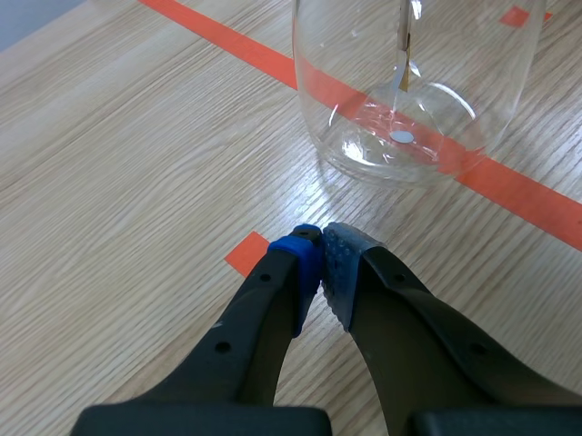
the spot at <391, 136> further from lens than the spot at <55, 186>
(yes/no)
No

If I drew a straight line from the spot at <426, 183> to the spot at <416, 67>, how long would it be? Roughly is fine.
I get 8 cm.

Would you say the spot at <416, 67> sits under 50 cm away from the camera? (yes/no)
Yes

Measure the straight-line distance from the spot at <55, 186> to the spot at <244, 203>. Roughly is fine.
About 13 cm apart.

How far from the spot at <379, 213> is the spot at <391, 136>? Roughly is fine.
They're about 5 cm apart.

